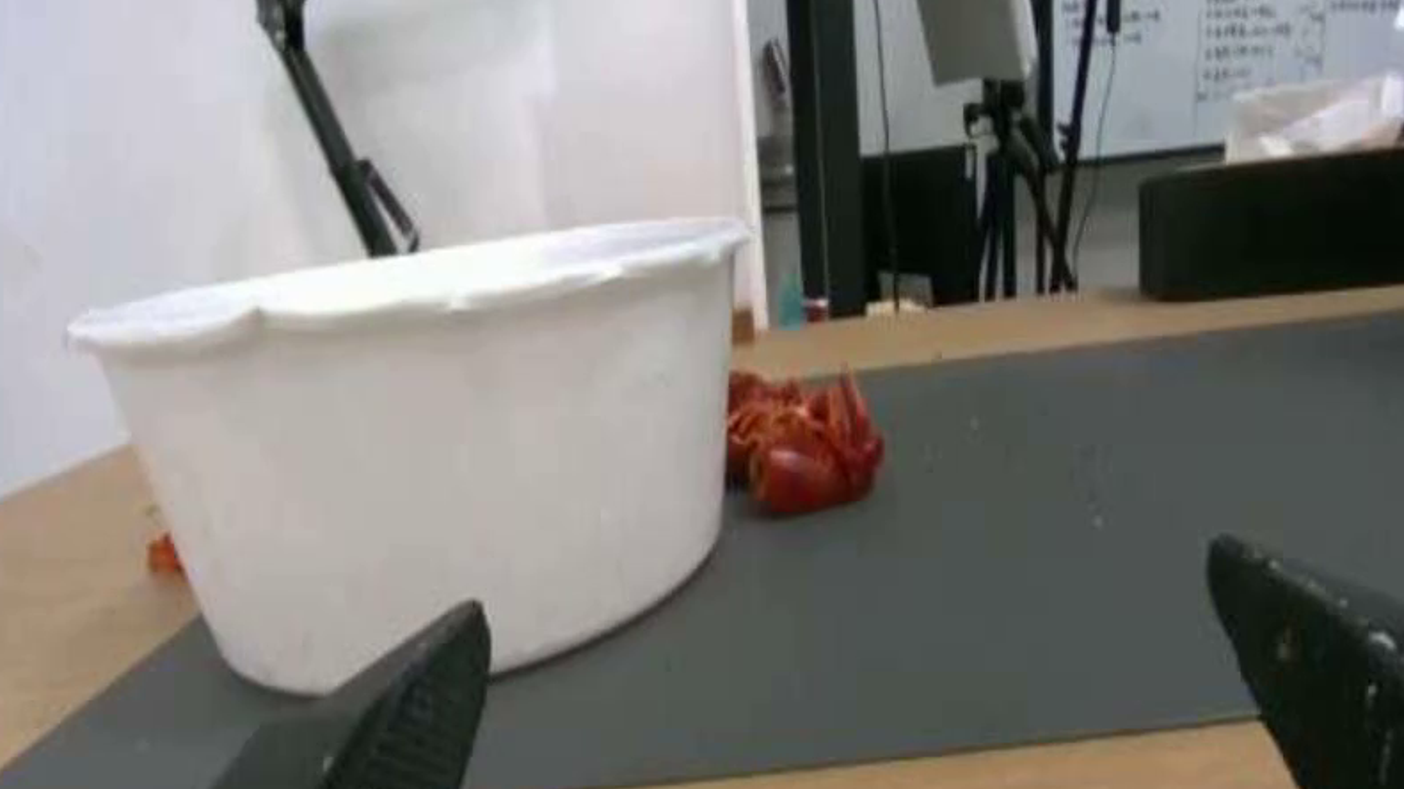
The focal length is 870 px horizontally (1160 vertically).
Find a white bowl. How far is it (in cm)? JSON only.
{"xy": [434, 445], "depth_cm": 23.3}
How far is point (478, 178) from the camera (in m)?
0.767
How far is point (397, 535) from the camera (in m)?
0.242
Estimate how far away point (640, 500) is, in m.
0.278
